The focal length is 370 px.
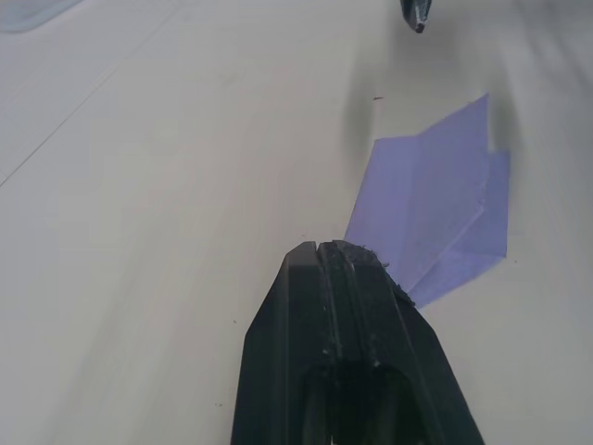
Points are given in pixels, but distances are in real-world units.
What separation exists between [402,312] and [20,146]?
354 millimetres

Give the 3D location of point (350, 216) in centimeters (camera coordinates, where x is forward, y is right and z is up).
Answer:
(20.0, 2.9, 0.3)

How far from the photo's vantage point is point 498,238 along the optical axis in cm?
18.0

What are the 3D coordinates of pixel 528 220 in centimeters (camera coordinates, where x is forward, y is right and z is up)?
(18.7, 12.0, 0.1)

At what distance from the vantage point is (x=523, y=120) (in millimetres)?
233

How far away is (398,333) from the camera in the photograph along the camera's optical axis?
2.40 inches

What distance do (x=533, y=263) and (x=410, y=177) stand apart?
0.249 feet

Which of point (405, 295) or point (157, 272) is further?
point (157, 272)

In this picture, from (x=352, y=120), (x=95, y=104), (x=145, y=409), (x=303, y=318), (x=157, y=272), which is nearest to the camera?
(x=303, y=318)

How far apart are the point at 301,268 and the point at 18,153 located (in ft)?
1.073

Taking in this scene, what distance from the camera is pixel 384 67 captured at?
286mm

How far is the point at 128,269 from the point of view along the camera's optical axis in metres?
0.200

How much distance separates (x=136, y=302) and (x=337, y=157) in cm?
14.4

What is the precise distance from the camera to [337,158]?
0.761 feet

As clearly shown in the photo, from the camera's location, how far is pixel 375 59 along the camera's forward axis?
29.4 centimetres

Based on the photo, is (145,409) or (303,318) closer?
(303,318)

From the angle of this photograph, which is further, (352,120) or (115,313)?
(352,120)

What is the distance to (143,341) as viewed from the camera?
172 millimetres

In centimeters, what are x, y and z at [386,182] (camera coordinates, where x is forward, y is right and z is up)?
(21.0, 5.2, 2.3)

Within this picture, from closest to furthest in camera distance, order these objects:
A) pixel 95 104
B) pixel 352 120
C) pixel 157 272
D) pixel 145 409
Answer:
1. pixel 145 409
2. pixel 157 272
3. pixel 352 120
4. pixel 95 104

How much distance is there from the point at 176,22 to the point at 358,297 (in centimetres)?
44.2

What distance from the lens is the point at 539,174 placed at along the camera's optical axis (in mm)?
205
